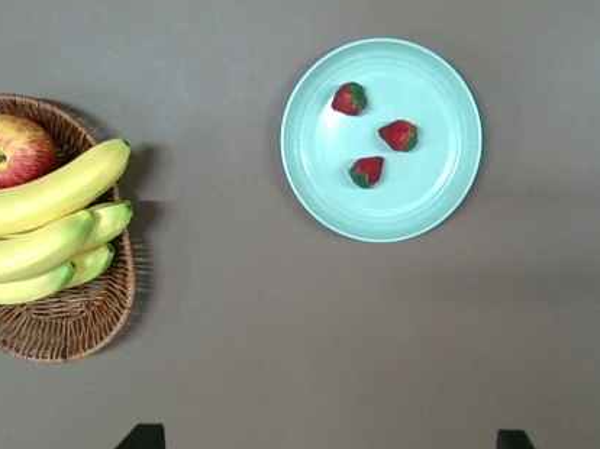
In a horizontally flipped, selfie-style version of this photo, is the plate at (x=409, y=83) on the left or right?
left

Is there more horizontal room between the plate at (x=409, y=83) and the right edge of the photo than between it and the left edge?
no

